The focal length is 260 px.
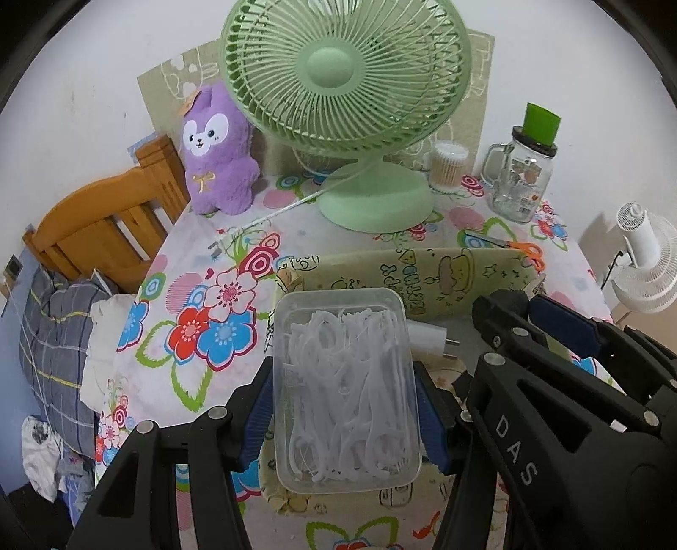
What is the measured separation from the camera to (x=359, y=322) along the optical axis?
117 millimetres

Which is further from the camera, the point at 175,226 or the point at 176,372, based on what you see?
the point at 175,226

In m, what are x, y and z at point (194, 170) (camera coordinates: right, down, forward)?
(-0.225, -0.190, 0.315)

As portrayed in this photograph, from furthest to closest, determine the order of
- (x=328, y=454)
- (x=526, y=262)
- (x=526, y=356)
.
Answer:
1. (x=526, y=262)
2. (x=328, y=454)
3. (x=526, y=356)

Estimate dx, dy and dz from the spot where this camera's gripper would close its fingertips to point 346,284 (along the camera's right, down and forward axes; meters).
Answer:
(0.004, -0.043, 0.062)

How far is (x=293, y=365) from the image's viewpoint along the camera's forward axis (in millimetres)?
109

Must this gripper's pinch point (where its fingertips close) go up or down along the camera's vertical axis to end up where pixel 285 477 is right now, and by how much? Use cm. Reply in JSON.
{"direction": "down", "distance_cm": 4.2}

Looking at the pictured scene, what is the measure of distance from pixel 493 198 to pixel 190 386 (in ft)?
1.573

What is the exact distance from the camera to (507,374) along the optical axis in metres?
0.058

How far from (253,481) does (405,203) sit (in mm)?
369

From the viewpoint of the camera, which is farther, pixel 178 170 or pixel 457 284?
pixel 178 170

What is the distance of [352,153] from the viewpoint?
23.5 cm

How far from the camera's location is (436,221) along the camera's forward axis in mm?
336

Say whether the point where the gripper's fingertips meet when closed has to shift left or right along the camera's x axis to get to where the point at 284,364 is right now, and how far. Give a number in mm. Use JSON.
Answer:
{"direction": "left", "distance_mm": 25}

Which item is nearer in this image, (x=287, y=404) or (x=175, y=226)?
(x=287, y=404)

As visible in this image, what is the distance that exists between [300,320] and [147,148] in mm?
476

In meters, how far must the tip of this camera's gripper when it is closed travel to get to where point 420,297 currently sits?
0.105

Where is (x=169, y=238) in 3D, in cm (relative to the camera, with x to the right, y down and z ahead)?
(-29.7, -9.9, 36.8)

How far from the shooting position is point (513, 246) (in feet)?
0.994

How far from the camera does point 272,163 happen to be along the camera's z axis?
0.420m

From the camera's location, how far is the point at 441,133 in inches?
14.22

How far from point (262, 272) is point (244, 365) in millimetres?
119

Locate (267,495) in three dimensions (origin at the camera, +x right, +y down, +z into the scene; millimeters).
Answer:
(-36, 96, 95)

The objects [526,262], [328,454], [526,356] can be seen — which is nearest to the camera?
[526,356]

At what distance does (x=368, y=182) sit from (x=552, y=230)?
0.322 meters

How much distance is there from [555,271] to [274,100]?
0.397 meters

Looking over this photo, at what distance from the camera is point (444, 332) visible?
7.29 inches
